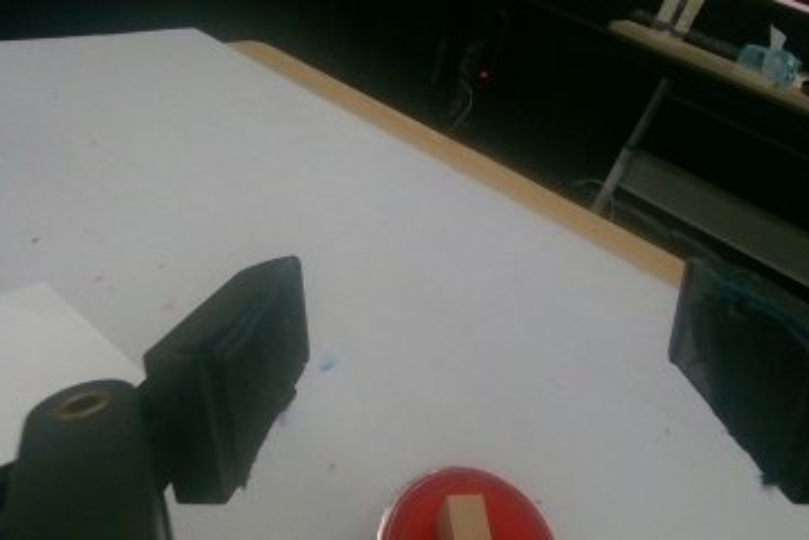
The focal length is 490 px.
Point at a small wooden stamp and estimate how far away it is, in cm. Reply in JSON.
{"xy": [464, 518], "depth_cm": 18.5}
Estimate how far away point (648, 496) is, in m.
0.259
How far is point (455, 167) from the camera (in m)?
0.524
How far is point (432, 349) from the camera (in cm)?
29.8
